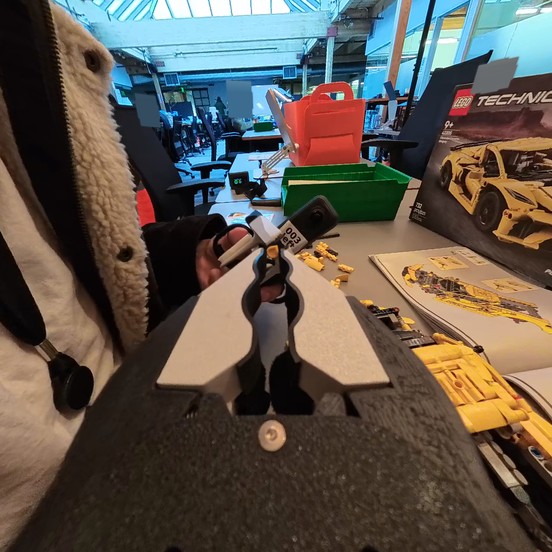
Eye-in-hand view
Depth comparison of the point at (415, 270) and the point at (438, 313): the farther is the point at (415, 270).
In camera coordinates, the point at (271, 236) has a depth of 6.2 inches.
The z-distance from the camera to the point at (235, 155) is 111.6 inches.
